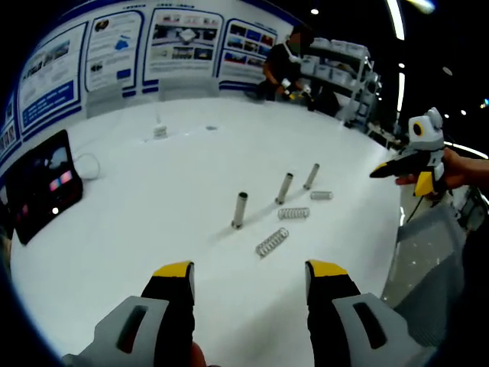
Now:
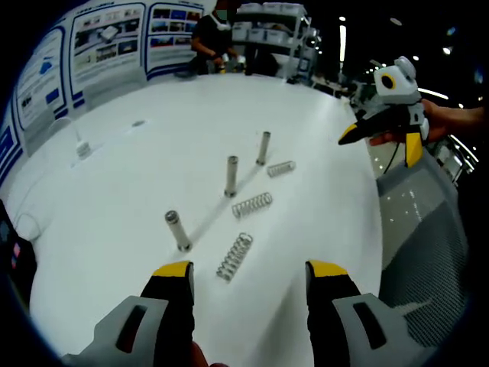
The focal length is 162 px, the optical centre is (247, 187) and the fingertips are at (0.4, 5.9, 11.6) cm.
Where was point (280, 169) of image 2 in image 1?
[320, 195]
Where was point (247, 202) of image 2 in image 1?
[291, 210]
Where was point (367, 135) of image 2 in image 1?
[394, 175]
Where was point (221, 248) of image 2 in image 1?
[263, 235]
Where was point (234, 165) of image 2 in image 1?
[289, 180]
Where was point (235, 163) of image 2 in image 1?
[290, 179]
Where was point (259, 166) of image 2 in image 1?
[305, 189]
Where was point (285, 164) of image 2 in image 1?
[325, 193]
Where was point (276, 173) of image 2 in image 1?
[317, 198]
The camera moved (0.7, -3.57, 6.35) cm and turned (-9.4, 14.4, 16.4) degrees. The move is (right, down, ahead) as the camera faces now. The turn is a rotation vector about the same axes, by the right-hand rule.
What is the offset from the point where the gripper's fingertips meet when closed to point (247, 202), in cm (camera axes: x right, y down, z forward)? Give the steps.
Match in image 1: (291, 210)
Lens distortion: small
Without the rotation = (291, 210) rotated by (9.4, -14.4, -16.4) degrees = (250, 176)
Shift in y = 176 - 202 = -26 px
Pixels from centre = 176 - 187 = -11 px
Depth = (focal length * move down - pixels from centre * move ahead) / shift = (162 * (-3.57) - (-11) * 6.35) / (-26) = (-578.34 - (-69.85)) / (-26) = -508.49 / (-26) = 19.6 cm
Right of the camera = (x - centre x) * depth / focal length = (247 - 247) * 19.6 / 162 = 0.0 cm
Down from the camera = (y - centre y) * depth / focal length = (202 - 187) * 19.6 / 162 = 1.8 cm
Offset = (right, down, depth) - fingertips = (0.0, 1.8, 19.6) - (0.4, 5.9, 11.6) = (-0.4, -4.1, 8.0) cm
Would closing now pinch that exact spot? no
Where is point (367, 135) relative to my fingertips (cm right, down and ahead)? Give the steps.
Match in image 1: (394, 175)
Lens distortion: too large to triangulate
Estimated depth ≈ 21.0 cm
Right of the camera ≈ 20.6 cm
Down from the camera ≈ -8.8 cm
Offset = (right, down, depth) - fingertips = (20.6, -8.8, 21.0) - (0.4, 5.9, 11.6) = (20.2, -14.7, 9.4) cm
Would closing now pinch that exact spot? no
